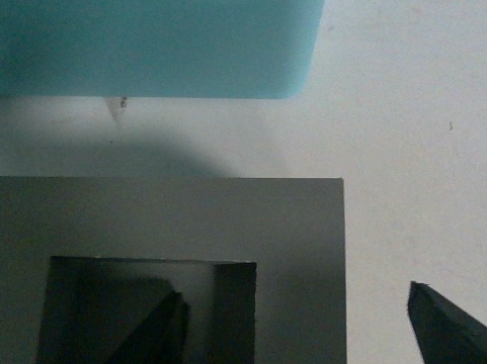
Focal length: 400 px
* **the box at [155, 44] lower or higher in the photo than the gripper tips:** Higher
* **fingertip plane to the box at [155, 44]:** 8 centimetres
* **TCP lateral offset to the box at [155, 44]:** Left: 4 centimetres
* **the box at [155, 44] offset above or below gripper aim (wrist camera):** Up: 5 centimetres
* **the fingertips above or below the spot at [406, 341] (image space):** Above
